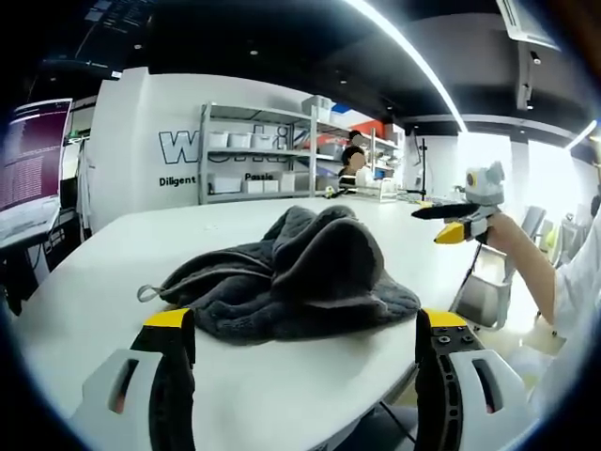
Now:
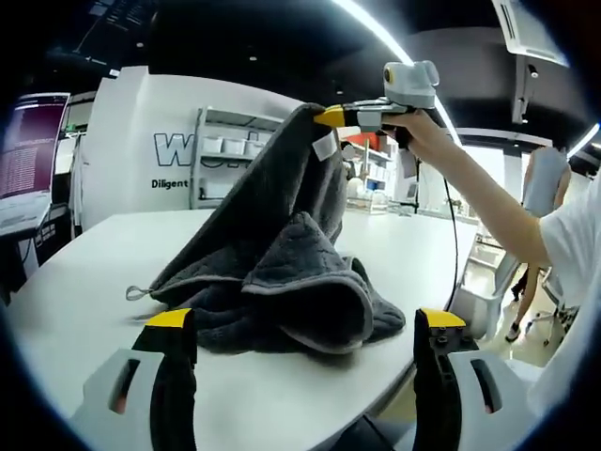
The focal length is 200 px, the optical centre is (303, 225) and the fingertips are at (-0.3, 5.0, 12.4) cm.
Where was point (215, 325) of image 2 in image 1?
[236, 316]
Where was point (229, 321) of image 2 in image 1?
[249, 312]
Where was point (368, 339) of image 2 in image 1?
[385, 322]
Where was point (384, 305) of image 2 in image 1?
[399, 289]
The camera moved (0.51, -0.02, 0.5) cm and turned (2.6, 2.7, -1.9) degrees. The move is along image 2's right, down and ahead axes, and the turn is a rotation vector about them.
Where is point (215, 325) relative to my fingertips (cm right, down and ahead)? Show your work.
Same point in image 1: (236, 316)
Lens distortion: too large to triangulate
Depth ≈ 16.3 cm
Right of the camera ≈ -8.6 cm
Down from the camera ≈ 9.8 cm
Offset = (right, down, depth) - fingertips = (-8.6, 9.8, 16.3) - (-0.3, 5.0, 12.4) = (-8.3, 4.8, 3.9) cm
Is that point where the fingertips would close? no
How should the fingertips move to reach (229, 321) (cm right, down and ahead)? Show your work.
Same point in image 1: (249, 312)
Lens distortion: too large to triangulate
Depth ≈ 16.9 cm
Right of the camera ≈ -7.3 cm
Down from the camera ≈ 9.4 cm
Offset = (right, down, depth) - fingertips = (-7.3, 9.4, 16.9) - (-0.3, 5.0, 12.4) = (-7.0, 4.4, 4.5) cm
Is that point where the fingertips would close? no
